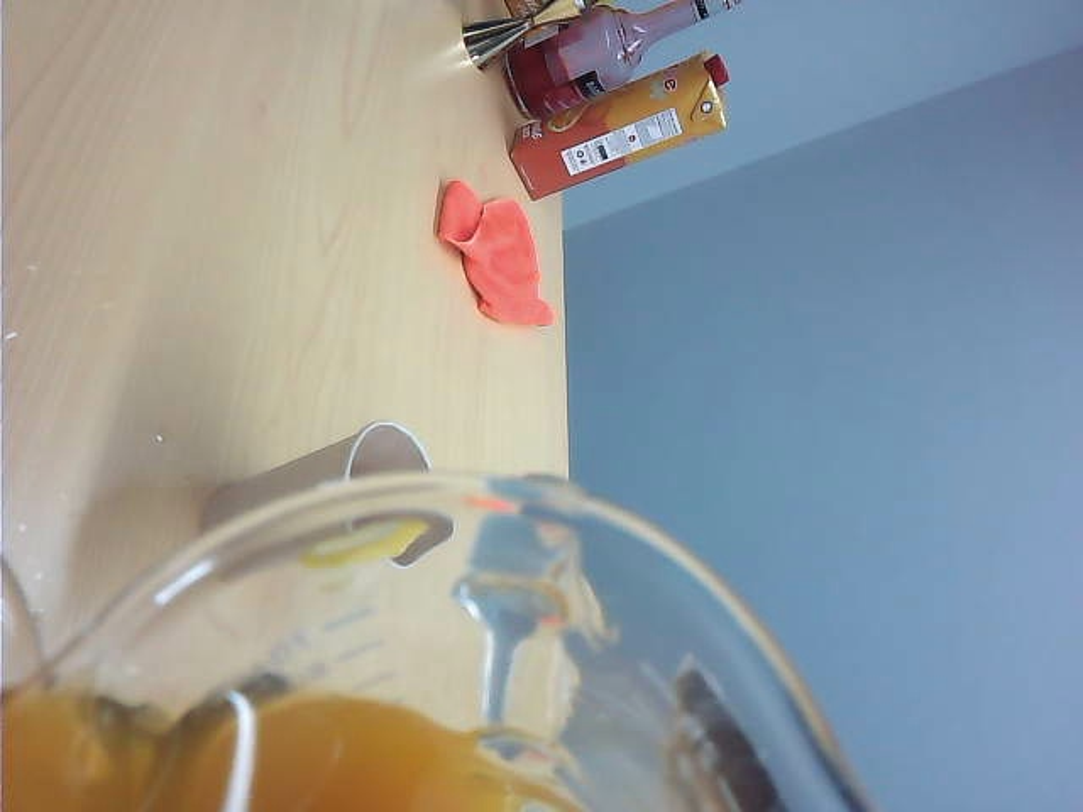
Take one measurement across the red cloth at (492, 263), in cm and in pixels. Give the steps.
Real size ≈ 12.5 cm
Endpoints: (473, 191), (508, 322)
Size in the image = √((508 − 473)² + (322 − 191)²) = 136 px
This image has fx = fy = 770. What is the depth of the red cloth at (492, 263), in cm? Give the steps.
Distance = focal length × real size / size in the image = 770 × 12.5 / 136 = 70.8 cm
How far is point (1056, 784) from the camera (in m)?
1.257
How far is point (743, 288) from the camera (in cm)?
212.3
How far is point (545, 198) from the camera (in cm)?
94.4
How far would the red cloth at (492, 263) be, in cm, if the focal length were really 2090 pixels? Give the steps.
Distance = focal length × real size / size in the image = 2090 × 12.5 / 136 = 192.1 cm
